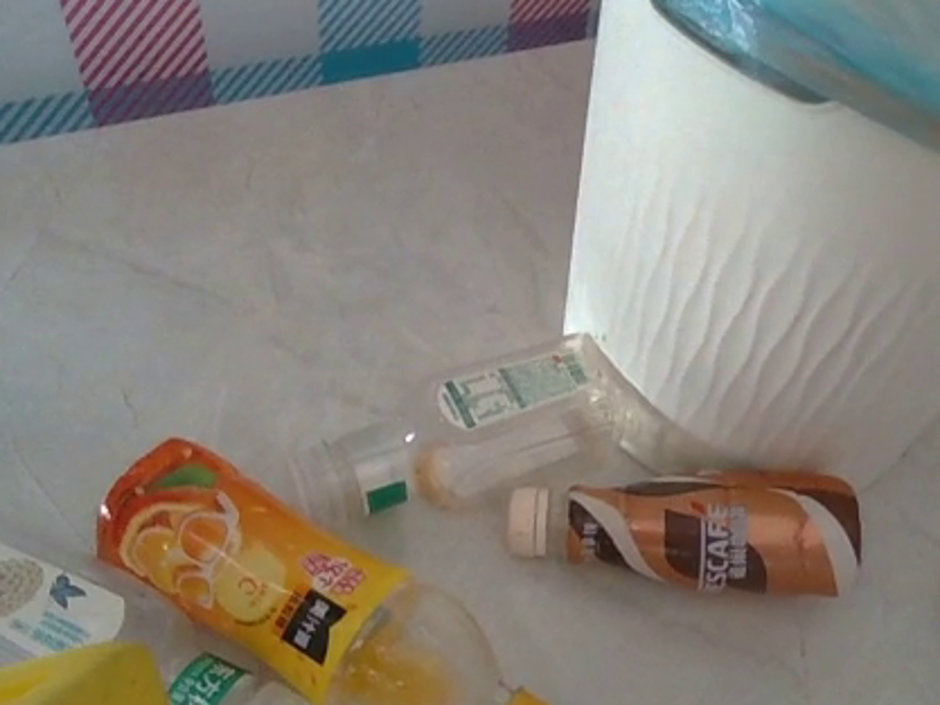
### Suppose wrapping paper unrolled sideways across the frame reached the orange juice bottle @ column 267, row 589 first and the brown coffee bottle @ column 706, row 532 second. Which edge, left or right, did it start at?
Left

### If you traced a finger across the picture starting from its left side, would it hit the brown coffee bottle @ column 706, row 532 after the orange juice bottle @ column 267, row 589?
Yes

